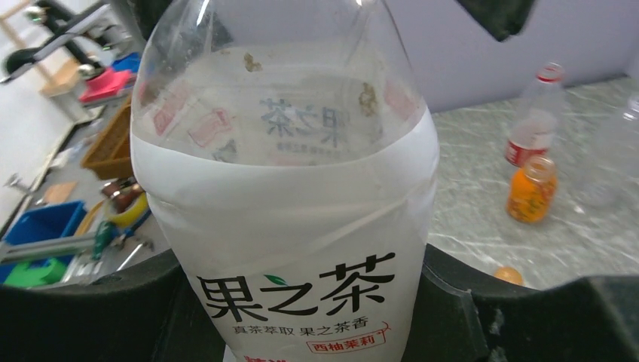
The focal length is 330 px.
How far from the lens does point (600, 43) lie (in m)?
0.703

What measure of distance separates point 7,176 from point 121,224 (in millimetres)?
2215

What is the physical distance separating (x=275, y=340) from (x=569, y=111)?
0.839 metres

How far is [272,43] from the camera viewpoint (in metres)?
0.073

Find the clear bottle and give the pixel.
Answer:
[282,113]

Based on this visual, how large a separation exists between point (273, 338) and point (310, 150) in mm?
54

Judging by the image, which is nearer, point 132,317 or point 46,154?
point 132,317

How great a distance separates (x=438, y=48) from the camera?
69.9 cm

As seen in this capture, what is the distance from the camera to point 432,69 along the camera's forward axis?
0.732 meters

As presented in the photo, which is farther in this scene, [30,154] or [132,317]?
[30,154]

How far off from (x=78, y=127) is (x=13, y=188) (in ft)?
3.011

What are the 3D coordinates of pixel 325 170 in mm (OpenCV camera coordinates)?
(0, -2, 64)

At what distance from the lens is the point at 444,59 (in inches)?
28.18

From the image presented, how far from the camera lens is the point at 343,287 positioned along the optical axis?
7.7 centimetres

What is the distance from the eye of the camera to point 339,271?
73 mm

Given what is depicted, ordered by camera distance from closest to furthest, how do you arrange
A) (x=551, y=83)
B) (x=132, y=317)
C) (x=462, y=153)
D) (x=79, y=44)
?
(x=132, y=317) → (x=551, y=83) → (x=462, y=153) → (x=79, y=44)

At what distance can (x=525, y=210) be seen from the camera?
53.2 cm

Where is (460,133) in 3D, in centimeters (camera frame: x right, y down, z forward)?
(30.3, -10.4, 72.9)
